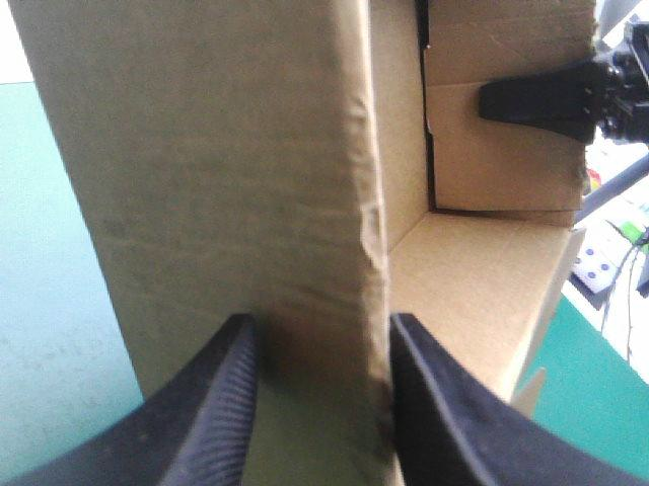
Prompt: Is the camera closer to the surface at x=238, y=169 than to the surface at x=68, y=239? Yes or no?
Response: yes

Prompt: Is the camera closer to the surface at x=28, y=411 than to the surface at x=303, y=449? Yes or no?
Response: no

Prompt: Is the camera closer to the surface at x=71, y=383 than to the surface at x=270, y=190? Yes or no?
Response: no

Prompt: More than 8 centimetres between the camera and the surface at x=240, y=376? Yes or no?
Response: yes

